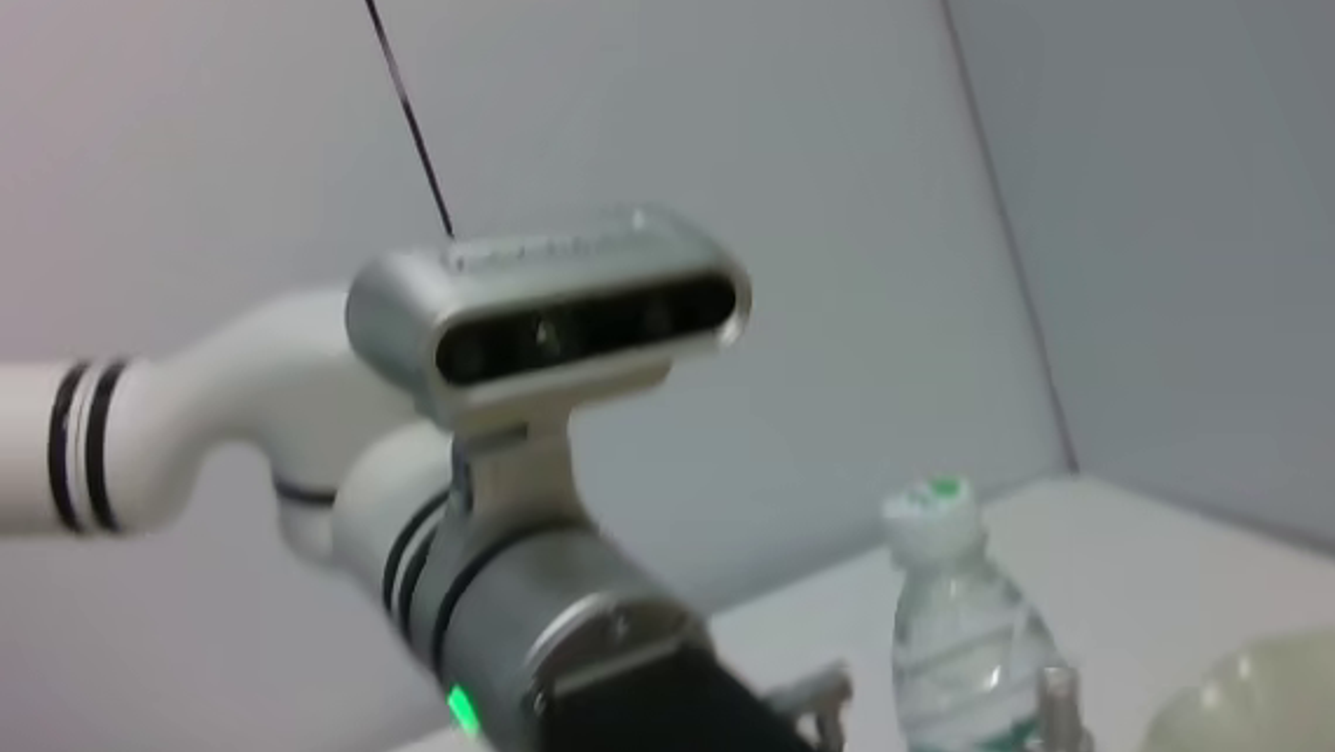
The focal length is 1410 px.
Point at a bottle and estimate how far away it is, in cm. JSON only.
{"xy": [970, 652], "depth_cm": 45.6}
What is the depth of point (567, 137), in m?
0.862
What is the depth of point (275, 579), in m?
0.835
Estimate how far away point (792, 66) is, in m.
0.897
